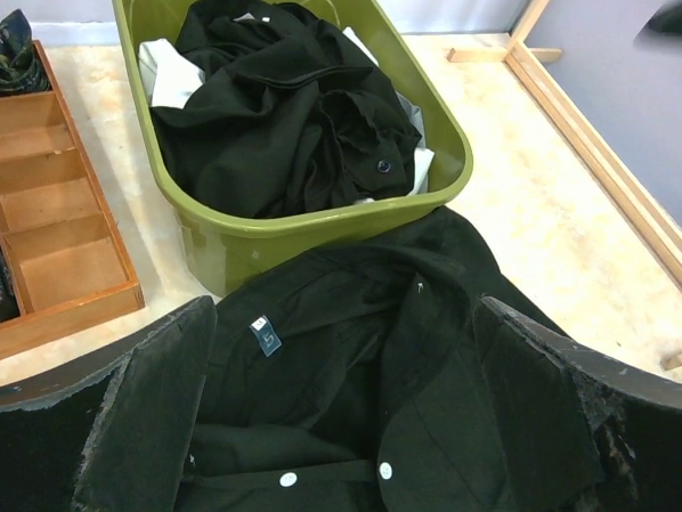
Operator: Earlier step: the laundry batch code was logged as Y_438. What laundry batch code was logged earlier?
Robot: The laundry batch code logged earlier was Y_438.
Operator: Estimate how far from the lens the point at (370,355) is. Use cm.
Robot: 36.5 centimeters.
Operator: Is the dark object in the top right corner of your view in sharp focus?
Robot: No, the dark object in the top right corner is blurry.
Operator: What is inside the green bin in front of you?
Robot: Dark clothing with some white fabric is piled inside the green bin.
Operator: What's the camera depth reading for the tray at (40,204) (cm)?
Robot: 45.2 centimeters.
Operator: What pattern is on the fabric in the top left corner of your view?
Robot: Camouflage
